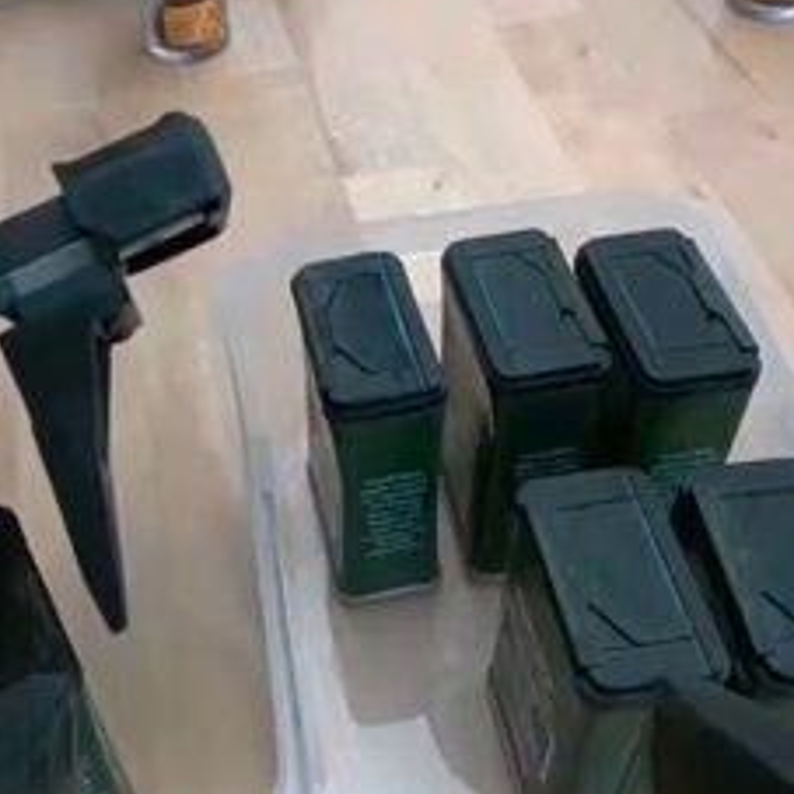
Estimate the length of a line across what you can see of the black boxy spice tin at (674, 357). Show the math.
Real size ≈ 3.5 cm
Opposite edges: (612, 366), (758, 347)
Size in the image = sqrt((758 - 612)^2 + (366 - 347)^2) = 147 px
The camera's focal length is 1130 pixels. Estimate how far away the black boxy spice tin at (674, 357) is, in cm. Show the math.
Distance = focal length * real size / size in the image = 1130 * 3.5 / 147 = 26.9 cm
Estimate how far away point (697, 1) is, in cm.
53.2
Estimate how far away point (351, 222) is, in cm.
45.5
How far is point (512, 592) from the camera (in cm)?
27.2
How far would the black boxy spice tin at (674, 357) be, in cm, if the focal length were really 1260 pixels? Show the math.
Distance = focal length * real size / size in the image = 1260 * 3.5 / 147 = 30.0 cm
